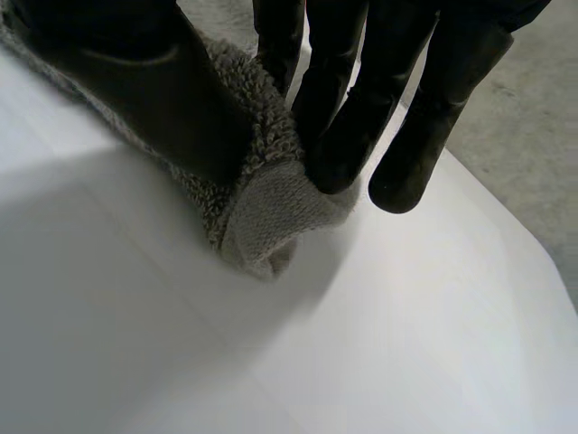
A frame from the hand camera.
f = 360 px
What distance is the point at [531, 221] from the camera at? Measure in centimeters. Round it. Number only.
54

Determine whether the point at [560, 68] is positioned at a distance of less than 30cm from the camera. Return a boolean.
false

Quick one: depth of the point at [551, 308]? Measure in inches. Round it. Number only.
14

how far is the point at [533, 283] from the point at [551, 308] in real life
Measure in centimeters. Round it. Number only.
3

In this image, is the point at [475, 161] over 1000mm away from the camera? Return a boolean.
false

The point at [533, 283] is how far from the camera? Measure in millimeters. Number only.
377

